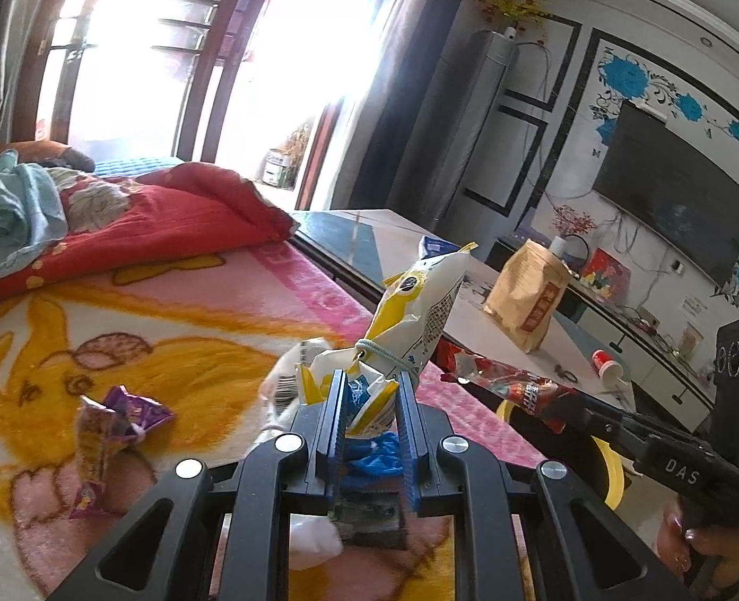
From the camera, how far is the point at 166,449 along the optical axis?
0.614ft

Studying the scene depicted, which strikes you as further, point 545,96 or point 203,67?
point 545,96

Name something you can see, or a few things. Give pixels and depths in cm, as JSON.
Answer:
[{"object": "blanket", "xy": [172, 314], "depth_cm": 30.3}, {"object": "yellow-white snack bag", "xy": [417, 308], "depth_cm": 14.1}]

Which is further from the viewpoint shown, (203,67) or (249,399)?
(203,67)

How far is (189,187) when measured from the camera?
473 millimetres

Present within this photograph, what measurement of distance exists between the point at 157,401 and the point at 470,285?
3.249 feet

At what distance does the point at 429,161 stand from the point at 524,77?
42.86 inches

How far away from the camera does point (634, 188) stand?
1.550 m

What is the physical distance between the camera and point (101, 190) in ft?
1.120

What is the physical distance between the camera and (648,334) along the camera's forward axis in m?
1.535

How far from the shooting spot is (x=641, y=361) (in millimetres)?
1470

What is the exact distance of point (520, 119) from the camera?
1986 millimetres

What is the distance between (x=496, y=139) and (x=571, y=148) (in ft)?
1.931

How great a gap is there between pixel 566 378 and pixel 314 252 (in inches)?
31.47

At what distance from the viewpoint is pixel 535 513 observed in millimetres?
59

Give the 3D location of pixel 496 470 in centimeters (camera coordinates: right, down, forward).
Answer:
(3.1, 4.2, 6.8)

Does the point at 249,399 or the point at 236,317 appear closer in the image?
the point at 249,399

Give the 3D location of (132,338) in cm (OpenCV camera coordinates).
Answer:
(-22.9, 3.6, 25.3)
